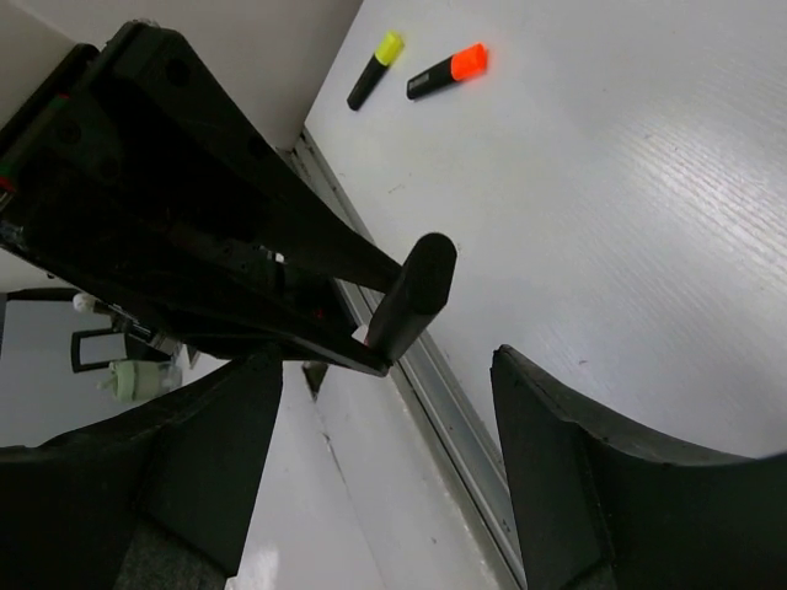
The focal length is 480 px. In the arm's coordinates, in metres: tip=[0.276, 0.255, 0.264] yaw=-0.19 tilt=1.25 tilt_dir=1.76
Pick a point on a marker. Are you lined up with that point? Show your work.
Marker: at (465, 64)
Where the gripper would land if it went straight down: (679, 374)
Gap right in the image: about -0.149 m
Gap up in the image: about 0.298 m
Image right, in the arm's axes = (cos(yaw), sin(yaw)) = (cos(-0.19), sin(-0.19)) = (0.982, -0.189)
Image up, in the arm's axes = (-sin(yaw), cos(yaw)) = (0.189, 0.982)
Move = gap right * image right + gap up * image up = -0.149 * (0.982, -0.189) + 0.298 * (0.189, 0.982) = (-0.090, 0.321) m
New position = tip + move = (0.276, 0.255) + (-0.090, 0.321) = (0.186, 0.576) m
Distance to move = sqrt((-0.090)^2 + 0.321^2) = 0.333 m
Lined up (within 0.02 m)? 0.333 >= 0.02, so no
